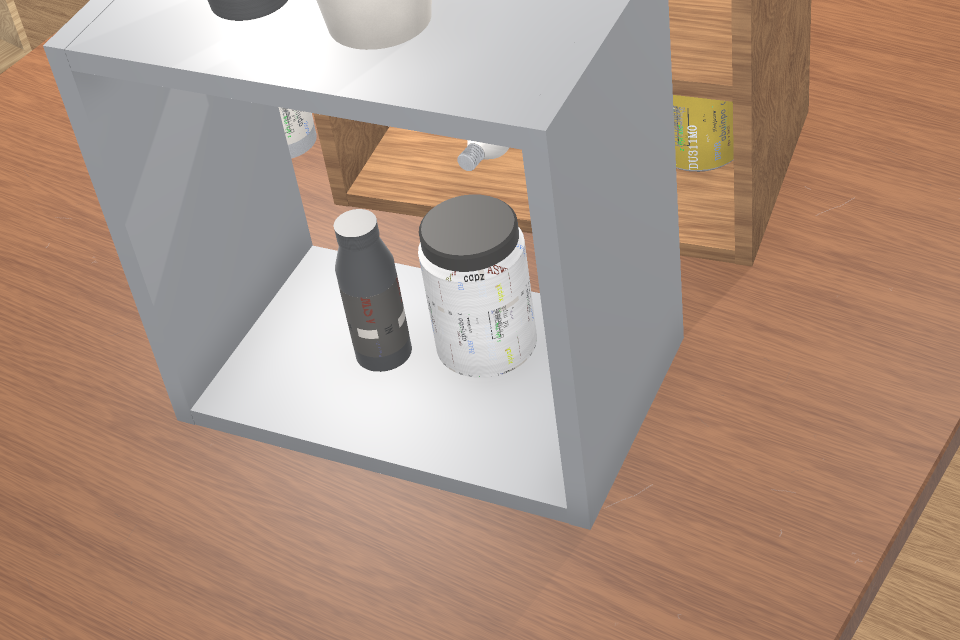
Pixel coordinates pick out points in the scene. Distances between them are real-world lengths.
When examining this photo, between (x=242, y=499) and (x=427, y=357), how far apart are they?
0.171 meters

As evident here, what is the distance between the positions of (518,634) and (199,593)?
21.7 centimetres

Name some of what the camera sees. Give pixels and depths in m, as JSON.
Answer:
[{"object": "jar", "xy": [477, 285], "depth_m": 1.099}]

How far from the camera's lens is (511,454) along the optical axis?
43.74 inches

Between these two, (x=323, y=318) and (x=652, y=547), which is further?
(x=323, y=318)

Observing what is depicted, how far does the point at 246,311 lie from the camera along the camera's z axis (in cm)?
122.5

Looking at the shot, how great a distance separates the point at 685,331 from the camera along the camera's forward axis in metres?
1.200

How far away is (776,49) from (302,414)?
43.8 cm

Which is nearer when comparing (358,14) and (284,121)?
(358,14)

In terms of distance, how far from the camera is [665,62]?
101.8cm

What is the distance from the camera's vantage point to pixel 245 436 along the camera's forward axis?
1.173m

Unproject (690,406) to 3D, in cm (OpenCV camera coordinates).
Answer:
(14.8, 6.1, 114.5)

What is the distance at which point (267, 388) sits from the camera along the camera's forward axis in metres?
1.187

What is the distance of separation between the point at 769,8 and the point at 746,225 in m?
0.165

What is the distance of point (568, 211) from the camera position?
909 millimetres

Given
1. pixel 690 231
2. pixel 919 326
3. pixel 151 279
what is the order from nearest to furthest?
pixel 151 279 < pixel 919 326 < pixel 690 231

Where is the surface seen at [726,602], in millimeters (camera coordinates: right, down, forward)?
(155, 177, 1020)

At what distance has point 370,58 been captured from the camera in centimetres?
92.1
